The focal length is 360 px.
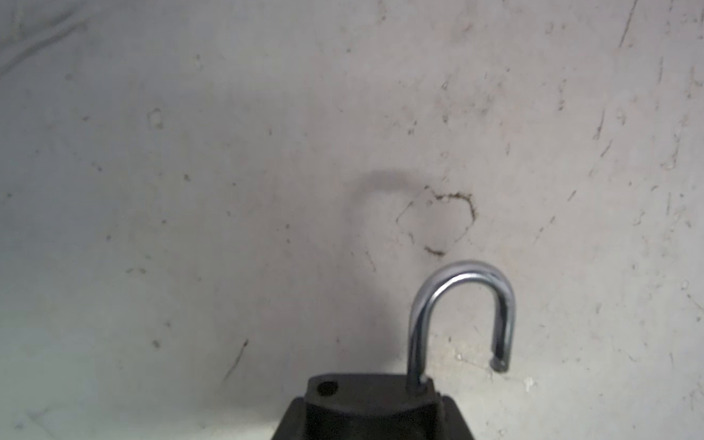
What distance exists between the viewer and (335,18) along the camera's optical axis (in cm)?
9.9

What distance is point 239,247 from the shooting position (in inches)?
4.13

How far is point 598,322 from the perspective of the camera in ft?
0.389

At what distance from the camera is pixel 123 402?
0.108 m

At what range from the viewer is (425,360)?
8.9 cm

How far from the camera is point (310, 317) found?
11.0 centimetres

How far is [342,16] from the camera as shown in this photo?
0.099 m

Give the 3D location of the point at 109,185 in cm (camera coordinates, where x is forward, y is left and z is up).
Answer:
(10.0, 6.4, 0.9)

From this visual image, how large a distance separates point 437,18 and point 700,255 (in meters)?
0.120

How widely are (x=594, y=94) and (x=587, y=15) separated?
0.022 m

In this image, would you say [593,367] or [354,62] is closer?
[354,62]

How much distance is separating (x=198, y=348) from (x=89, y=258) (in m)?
0.037

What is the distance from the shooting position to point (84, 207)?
10.0cm

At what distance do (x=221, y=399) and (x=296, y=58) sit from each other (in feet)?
0.313

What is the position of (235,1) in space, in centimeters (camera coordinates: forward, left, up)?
(9.6, 3.0, 5.4)

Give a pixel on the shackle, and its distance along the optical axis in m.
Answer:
[419,328], 0.087 m

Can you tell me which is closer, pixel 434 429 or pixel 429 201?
pixel 434 429
